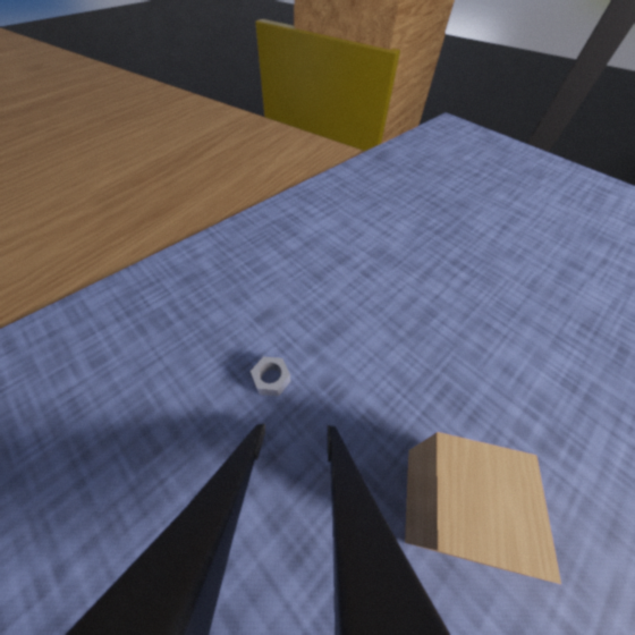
Which one is less deep in the scene, the nut near (268, 366) or the block near (480, 506)?
the block

between pixel (557, 246) and pixel (15, 450) which is further from camera
pixel (557, 246)

i need the depth for pixel (450, 120)
0.325 metres

distance camera pixel (298, 99)
1.176 metres

How much more distant than pixel (287, 327) is pixel (545, 221)?
0.064 metres

How much distance separates the camera from pixel (405, 194)?
0.240 metres

What's the 3D distance the nut near (268, 366) to pixel (15, 450)?
0.109 metres

